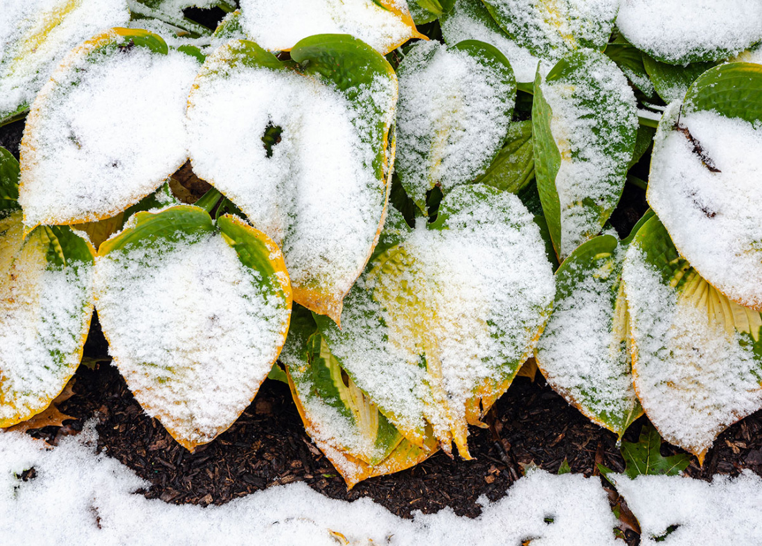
**Question:** Check whether the green leaf at 207,308 measures more than 9cm from side to side. (yes/no)
**Answer:** Yes

**Question:** depth of the green leaf at 207,308
(in cm) Use a full sentence.
**Answer:** The green leaf at 207,308 appears at a camera distance of 61.1cm.

